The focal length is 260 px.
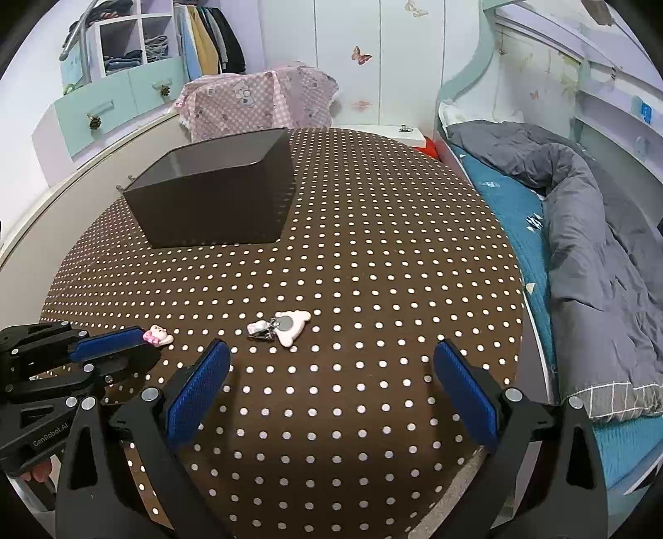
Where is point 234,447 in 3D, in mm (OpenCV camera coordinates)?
(-47, 87, 97)

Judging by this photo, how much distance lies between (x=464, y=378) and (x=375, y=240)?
0.435 feet

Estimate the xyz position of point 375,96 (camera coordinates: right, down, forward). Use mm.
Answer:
(286, -1111, 1346)

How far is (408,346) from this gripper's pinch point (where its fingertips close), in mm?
42

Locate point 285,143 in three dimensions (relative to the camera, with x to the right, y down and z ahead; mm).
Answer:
(-42, -119, 217)

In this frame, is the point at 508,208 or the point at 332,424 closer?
the point at 332,424

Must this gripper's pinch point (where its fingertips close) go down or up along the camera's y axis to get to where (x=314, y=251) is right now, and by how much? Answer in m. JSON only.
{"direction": "up", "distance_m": 0.050}

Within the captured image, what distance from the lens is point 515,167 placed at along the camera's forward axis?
813 mm

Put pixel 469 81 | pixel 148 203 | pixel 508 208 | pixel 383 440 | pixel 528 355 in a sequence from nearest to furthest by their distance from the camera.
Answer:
1. pixel 383 440
2. pixel 148 203
3. pixel 528 355
4. pixel 508 208
5. pixel 469 81

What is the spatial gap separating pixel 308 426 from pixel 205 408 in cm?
5.0

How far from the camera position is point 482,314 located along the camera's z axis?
14.1cm

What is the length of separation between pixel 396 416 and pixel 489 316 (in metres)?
0.09

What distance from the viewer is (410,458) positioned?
90mm

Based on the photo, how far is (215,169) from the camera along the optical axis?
154mm

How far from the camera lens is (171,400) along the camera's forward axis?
0.06 m

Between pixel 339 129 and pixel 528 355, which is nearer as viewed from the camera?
pixel 339 129

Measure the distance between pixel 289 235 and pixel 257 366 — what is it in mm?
111

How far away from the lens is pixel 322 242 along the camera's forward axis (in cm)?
19.6

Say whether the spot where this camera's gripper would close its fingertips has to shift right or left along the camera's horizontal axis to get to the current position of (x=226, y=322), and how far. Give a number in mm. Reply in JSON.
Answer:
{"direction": "left", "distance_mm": 67}

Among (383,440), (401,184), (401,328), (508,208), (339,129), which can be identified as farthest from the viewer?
(508,208)

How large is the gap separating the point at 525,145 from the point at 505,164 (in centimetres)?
20.3

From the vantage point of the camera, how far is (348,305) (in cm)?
15.4

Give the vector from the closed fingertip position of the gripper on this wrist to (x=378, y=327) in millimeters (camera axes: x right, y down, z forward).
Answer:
(26, -4, 14)

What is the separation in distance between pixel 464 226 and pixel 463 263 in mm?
49

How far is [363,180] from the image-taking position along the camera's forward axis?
0.26 meters

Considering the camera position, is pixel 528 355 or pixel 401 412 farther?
pixel 528 355

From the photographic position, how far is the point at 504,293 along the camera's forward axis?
0.490 feet
